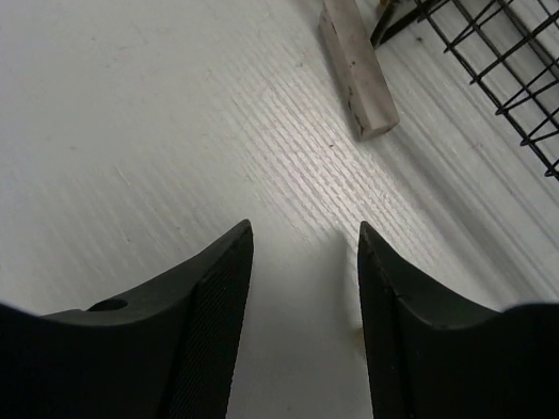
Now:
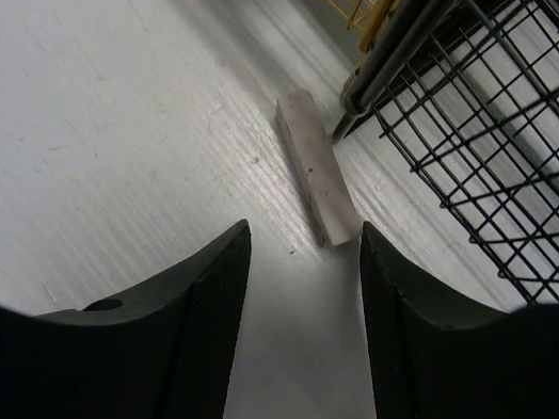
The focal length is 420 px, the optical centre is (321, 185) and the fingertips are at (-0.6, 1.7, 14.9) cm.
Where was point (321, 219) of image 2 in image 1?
[362, 106]
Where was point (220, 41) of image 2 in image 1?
out of view
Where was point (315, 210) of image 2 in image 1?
[355, 103]
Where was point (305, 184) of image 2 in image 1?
[346, 79]
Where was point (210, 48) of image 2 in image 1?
out of view
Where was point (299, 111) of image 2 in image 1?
[343, 11]
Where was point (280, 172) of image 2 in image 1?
[321, 75]
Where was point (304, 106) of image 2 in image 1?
[348, 7]
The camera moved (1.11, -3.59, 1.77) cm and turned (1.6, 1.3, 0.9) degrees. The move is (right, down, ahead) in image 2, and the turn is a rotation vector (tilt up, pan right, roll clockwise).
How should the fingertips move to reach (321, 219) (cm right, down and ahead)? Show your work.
In image 1: (362, 106)
Lens distortion: small
With the camera's turn undone = (362, 106) rotated by (-1.6, -1.3, -0.9) degrees = (351, 118)
Parallax in y = 118 - 219 = -101 px
Pixels from centre = 118 - 185 = -67 px
Depth = (focal length * move down - pixels from centre * move ahead) / parallax = (420 * (-3.59) - (-67) * 1.77) / (-101) = (-1507.8 - (-118.59)) / (-101) = -1389.21 / (-101) = 13.8 cm
Right of the camera = (x - centre x) * depth / focal length = (321 - 321) * 13.8 / 420 = 0.0 cm
Down from the camera = (y - centre y) * depth / focal length = (219 - 185) * 13.8 / 420 = 1.1 cm
Offset = (right, down, depth) - fingertips = (0.0, 1.1, 13.8) - (-0.6, 1.7, 14.9) = (0.6, -0.6, -1.1) cm
Would the fingertips close on that exact spot? maybe
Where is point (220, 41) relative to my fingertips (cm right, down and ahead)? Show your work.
In image 1: out of view, so can't triangulate
Depth ~ 16.2 cm
Right of the camera = (x - centre x) * depth / focal length = (220 - 321) * 16.2 / 420 = -3.9 cm
Down from the camera = (y - centre y) * depth / focal length = (41 - 185) * 16.2 / 420 = -5.6 cm
Offset = (right, down, depth) - fingertips = (-3.9, -5.6, 16.2) - (-0.6, 1.7, 14.9) = (-3.3, -7.3, 1.3) cm
Would the fingertips close on that exact spot? no
